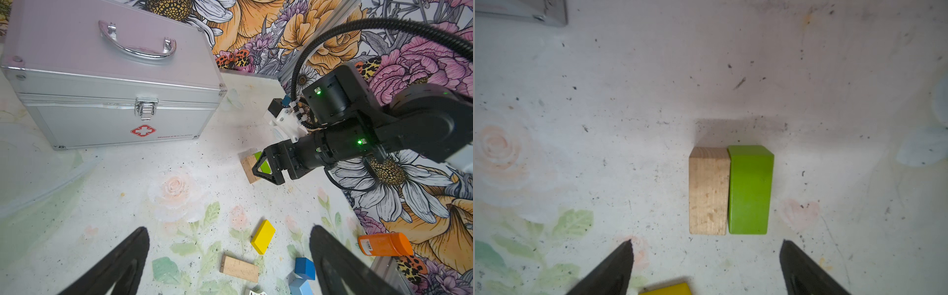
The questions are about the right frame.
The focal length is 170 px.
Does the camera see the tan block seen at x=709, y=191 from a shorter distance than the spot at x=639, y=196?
Yes

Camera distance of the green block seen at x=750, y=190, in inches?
4.7in

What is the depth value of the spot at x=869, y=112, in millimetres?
130mm

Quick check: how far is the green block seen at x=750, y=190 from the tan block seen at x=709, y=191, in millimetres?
29mm

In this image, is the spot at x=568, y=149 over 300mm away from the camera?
No

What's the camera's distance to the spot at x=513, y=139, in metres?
0.147m

